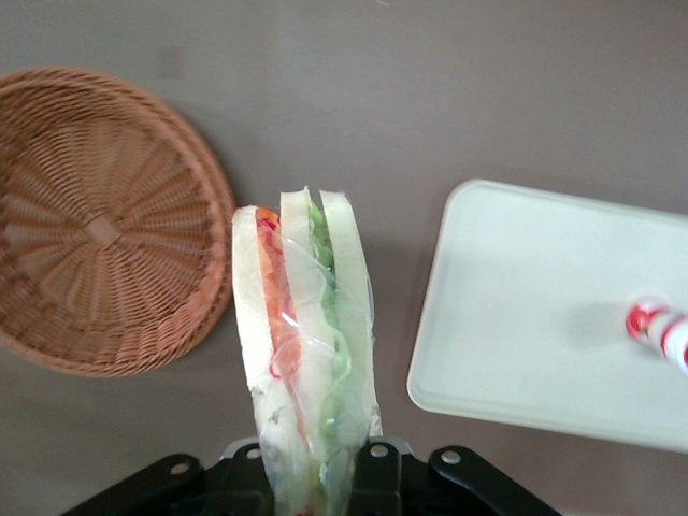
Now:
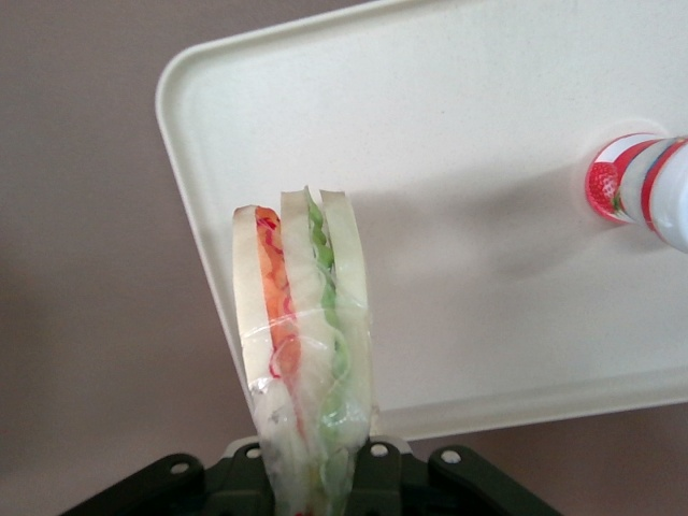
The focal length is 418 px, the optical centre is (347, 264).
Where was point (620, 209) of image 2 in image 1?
[645, 335]
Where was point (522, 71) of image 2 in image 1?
[621, 252]
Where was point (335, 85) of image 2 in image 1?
[534, 222]
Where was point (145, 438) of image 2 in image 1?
hidden
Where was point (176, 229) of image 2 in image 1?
[412, 258]
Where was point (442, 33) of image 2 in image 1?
[594, 220]
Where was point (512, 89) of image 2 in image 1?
[613, 258]
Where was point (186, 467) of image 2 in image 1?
on the gripper
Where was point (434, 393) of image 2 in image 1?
[505, 398]
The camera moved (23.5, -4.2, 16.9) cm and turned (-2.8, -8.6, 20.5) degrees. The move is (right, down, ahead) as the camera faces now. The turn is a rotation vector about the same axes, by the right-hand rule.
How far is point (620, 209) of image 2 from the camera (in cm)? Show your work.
Same point in image 1: (645, 335)
Lens distortion: small
Without the rotation = (645, 335) rotated by (2.8, 8.6, -20.5) degrees = (754, 187)
Shift in x = 754 - 620 = 134 px
Pixels from centre = 754 - 347 = 407 px
Depth = (focal length · move right - pixels from centre · move ahead) / shift = (418 · 23.5 - 407 · 16.9) / 134 = (9823 - 6878.3) / 134 = 2944.7 / 134 = 22.0 cm
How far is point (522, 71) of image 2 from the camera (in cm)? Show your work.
Same point in image 1: (621, 252)
Lens distortion: small
Without the rotation = (621, 252) rotated by (2.8, 8.6, -20.5) degrees = (694, 110)
Shift in x = 694 - 522 = 172 px
Pixels from centre = 694 - 347 = 347 px
Depth = (focal length · move right - pixels from centre · move ahead) / shift = (418 · 23.5 - 347 · 16.9) / 172 = (9823 - 5864.3) / 172 = 3958.7 / 172 = 23.0 cm
